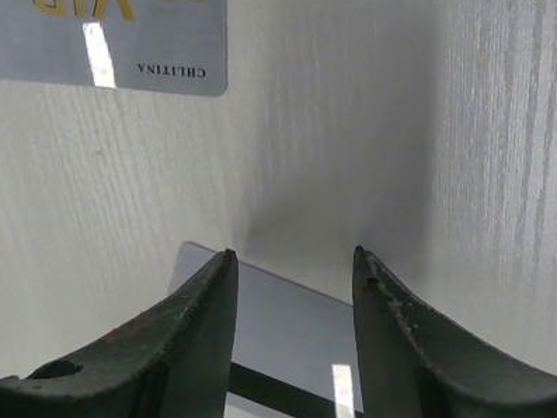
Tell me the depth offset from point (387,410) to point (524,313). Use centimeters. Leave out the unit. 5.8
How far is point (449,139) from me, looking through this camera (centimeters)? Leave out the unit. 13.1
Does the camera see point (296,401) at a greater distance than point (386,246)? Yes.
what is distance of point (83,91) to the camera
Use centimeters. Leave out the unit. 14.7
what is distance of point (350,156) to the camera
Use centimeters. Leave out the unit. 13.8
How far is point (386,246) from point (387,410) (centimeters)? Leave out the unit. 6.3
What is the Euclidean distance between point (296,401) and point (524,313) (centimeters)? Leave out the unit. 7.6
